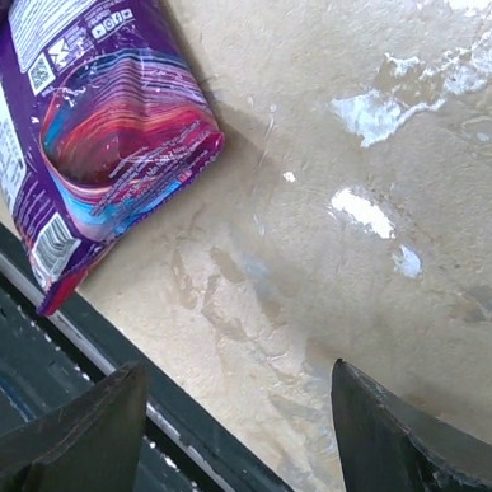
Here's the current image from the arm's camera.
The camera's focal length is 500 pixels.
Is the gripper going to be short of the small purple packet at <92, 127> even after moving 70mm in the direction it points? Yes.
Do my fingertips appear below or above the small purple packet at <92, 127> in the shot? Below.
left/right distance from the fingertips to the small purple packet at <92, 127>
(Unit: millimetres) 53mm to the left.
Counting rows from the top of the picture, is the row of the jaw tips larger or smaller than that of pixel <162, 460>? Smaller.
